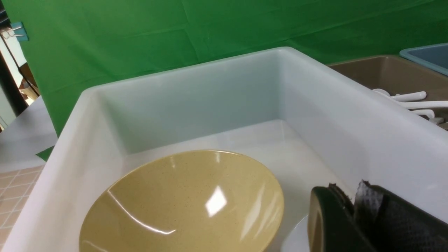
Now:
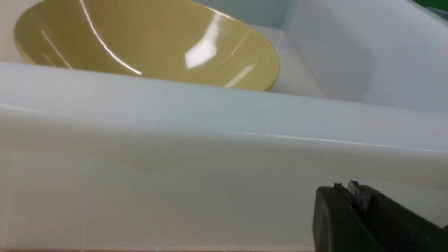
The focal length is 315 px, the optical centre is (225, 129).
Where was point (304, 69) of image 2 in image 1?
[312, 155]
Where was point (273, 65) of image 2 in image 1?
[278, 192]
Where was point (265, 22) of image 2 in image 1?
[265, 120]
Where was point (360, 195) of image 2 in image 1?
on the gripper
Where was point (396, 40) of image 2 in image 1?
[374, 129]
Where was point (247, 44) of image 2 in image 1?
[251, 174]
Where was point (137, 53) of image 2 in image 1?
[167, 214]
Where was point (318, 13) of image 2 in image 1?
[304, 104]
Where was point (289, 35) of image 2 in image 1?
[289, 123]
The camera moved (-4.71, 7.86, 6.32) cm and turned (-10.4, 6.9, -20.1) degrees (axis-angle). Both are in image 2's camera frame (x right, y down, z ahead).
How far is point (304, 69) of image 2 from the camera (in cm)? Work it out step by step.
In image 1: (312, 155)
Lens distortion: small
Corrected for the turn = (312, 155) rotated by (10.4, -6.9, 20.1) degrees = (269, 120)
Shift in y = 120 - 69 = 51 px
Pixels from centre = 120 - 129 = -9 px
Depth = (focal length * move down - pixels from centre * move ahead) / shift = (315 * 7.86 - (-9) * 6.32) / 51 = (2475.9 - (-56.88)) / 51 = 2532.78 / 51 = 49.7 cm
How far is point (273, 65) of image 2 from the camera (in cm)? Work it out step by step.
In image 1: (278, 192)
Lens distortion: small
Corrected for the turn = (278, 192) rotated by (10.4, -6.9, 20.1) degrees = (225, 142)
Shift in y = 142 - 65 = 77 px
Pixels from centre = 142 - 129 = 13 px
Depth = (focal length * move down - pixels from centre * move ahead) / shift = (315 * 7.86 - 13 * 6.32) / 77 = (2475.9 - 82.16) / 77 = 2393.74 / 77 = 31.1 cm
